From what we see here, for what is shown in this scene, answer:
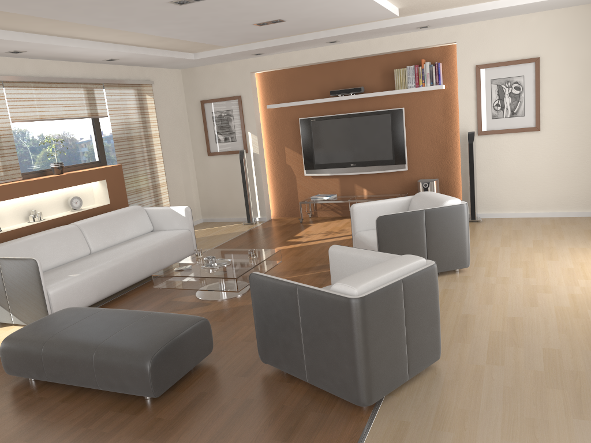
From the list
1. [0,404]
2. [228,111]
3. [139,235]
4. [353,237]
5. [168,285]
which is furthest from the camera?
[228,111]

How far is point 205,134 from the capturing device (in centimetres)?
827

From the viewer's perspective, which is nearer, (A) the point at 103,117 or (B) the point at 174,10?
(B) the point at 174,10

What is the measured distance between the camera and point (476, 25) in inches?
252

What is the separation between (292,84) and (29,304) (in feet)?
16.2

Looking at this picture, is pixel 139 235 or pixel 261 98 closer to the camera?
pixel 139 235

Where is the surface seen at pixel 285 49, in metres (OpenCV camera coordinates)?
(-0.14, -2.39, 7.09)

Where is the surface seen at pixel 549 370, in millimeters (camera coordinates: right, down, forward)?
(1473, 864, 2965)

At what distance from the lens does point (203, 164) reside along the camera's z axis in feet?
27.7

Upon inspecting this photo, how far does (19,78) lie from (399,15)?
426 centimetres

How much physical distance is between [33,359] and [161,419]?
1057 millimetres

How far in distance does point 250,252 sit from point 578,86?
14.6ft

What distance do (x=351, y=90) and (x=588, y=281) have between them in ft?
13.7

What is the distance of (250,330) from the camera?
398 cm

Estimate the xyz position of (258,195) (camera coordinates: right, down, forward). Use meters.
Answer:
(-0.59, -0.41, 8.17)

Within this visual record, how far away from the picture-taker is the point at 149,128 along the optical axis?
7.45 m

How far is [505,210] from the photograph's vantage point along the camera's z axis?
22.2 ft

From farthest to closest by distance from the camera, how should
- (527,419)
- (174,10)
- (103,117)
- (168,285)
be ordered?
(103,117)
(168,285)
(174,10)
(527,419)

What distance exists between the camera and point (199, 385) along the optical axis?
10.6 ft

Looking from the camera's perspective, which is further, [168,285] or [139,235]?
[139,235]

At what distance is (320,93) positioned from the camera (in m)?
7.65

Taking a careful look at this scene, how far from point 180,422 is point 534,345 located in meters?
2.24

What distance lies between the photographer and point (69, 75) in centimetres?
617
